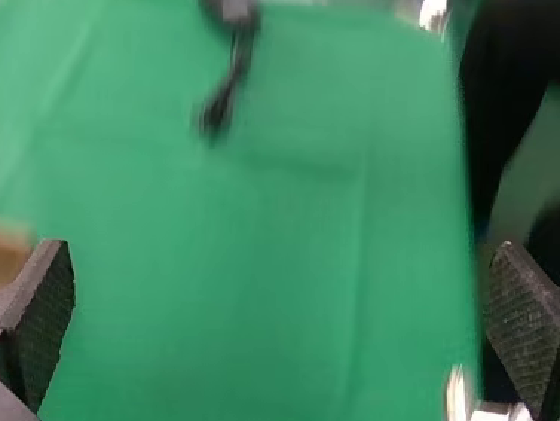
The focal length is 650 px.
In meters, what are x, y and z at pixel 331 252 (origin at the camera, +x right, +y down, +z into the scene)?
(0.045, 0.037, 0.572)

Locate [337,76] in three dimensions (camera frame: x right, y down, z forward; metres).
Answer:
(0.063, -0.148, 0.727)

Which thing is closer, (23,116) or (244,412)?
(244,412)

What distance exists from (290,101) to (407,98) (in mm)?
127

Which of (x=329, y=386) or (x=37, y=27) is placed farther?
(x=37, y=27)

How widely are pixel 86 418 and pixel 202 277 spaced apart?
14.8 centimetres

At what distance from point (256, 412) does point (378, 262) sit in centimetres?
17.4

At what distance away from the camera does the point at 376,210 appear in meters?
0.605

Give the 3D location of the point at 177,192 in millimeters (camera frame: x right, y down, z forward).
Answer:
(-97, -17, 603)

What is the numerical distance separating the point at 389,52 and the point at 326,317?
36.6 centimetres

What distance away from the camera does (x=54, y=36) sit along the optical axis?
0.737 m

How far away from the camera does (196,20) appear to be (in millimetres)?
778

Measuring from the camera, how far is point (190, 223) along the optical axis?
0.580 metres

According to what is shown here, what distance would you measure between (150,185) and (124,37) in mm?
233

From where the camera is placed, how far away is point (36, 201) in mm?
583

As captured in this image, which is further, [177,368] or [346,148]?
[346,148]

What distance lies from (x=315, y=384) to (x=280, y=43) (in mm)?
423

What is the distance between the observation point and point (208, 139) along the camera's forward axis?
2.136ft

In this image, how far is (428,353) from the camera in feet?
1.692

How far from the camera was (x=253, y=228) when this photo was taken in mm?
582

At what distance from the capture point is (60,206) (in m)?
0.582
